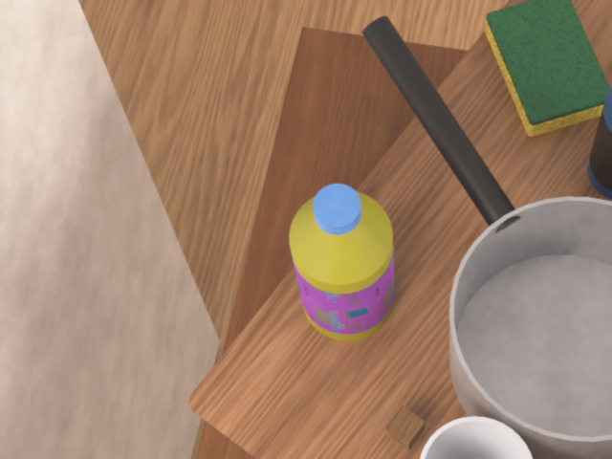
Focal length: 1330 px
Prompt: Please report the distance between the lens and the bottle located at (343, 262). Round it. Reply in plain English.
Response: The bottle located at (343, 262) sits 86 cm from the camera.

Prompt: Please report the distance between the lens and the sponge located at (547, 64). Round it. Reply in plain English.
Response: The sponge located at (547, 64) sits 102 cm from the camera.

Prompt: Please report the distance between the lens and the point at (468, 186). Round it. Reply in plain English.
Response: The point at (468, 186) sits 91 cm from the camera.

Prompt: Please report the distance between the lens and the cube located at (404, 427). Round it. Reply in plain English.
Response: The cube located at (404, 427) sits 92 cm from the camera.

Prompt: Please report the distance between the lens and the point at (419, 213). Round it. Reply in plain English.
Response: The point at (419, 213) sits 101 cm from the camera.

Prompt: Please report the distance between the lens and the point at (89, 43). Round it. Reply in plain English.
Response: The point at (89, 43) sits 119 cm from the camera.

